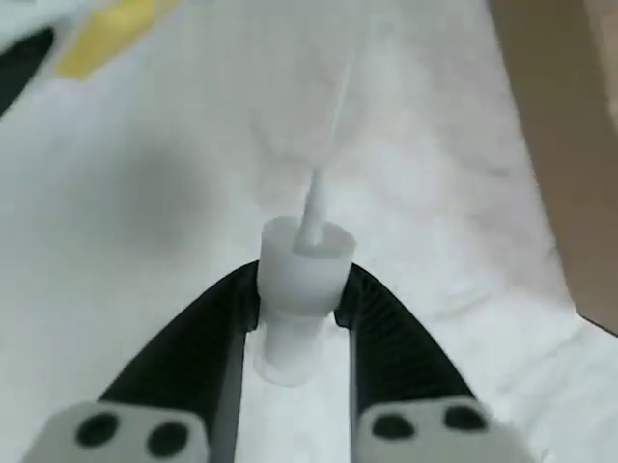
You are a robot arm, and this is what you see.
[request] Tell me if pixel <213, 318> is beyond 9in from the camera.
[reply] No.
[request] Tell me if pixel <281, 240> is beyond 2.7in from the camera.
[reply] Yes.
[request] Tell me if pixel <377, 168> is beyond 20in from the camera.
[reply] No.
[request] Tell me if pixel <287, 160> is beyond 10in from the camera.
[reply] No.
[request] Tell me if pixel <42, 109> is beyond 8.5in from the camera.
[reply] No.
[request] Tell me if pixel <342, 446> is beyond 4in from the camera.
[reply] Yes.
